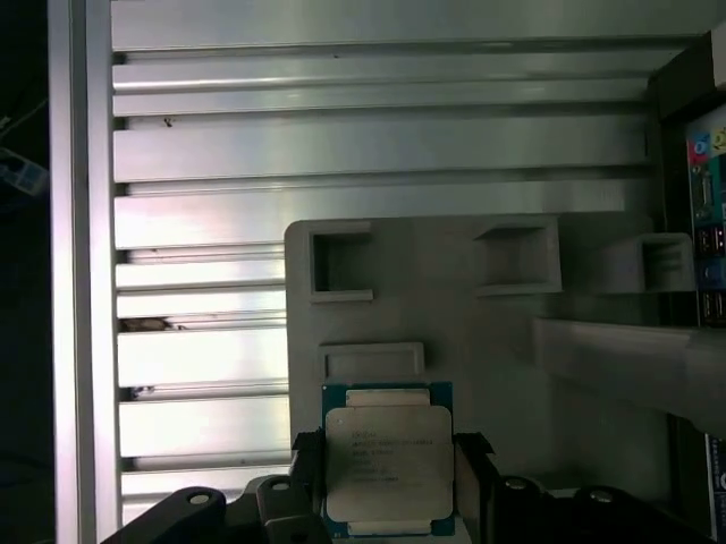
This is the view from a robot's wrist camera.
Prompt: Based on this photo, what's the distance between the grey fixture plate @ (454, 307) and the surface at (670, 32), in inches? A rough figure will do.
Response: 9 in

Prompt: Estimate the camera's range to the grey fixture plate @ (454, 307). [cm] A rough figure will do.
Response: 26 cm

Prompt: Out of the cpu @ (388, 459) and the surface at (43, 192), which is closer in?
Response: the cpu @ (388, 459)

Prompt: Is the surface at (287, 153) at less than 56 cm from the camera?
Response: yes

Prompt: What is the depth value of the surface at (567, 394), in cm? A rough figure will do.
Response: 26 cm

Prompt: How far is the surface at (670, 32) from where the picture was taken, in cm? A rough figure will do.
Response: 27 cm

